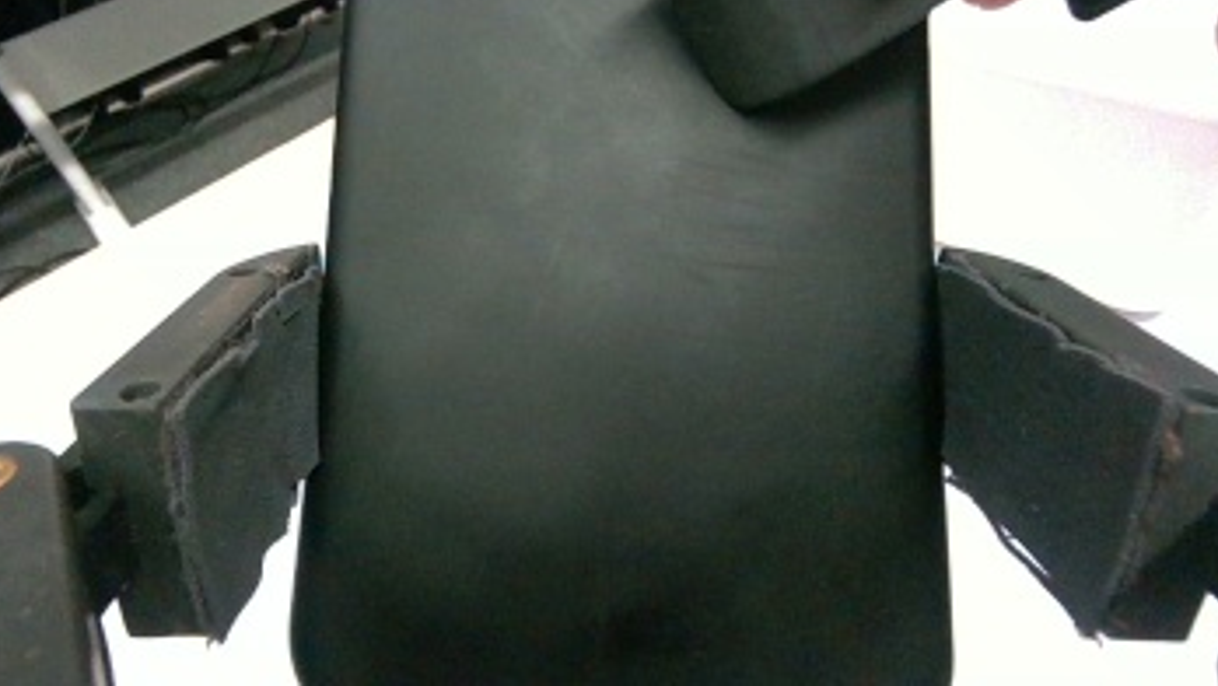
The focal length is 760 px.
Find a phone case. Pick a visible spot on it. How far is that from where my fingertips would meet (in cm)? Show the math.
Where the fingertips would meet: at (618, 317), depth: about 11.4 cm
Phone case: at (617, 334), depth: about 8.7 cm
Ahead = object depth - fingertip depth = 8.7 - 11.4 = -2.7 cm
Right of the fingertips: about -0.2 cm
Down from the fingertips: about 0.0 cm
Distance = sqrt(ahead^2 + right^2 + down^2) = sqrt((-2.7)^2 + (-0.2)^2 + 0.0^2) = 2.7 cm
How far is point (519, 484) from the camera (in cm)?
8.6
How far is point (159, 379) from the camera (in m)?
0.065
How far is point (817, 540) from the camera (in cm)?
8.3
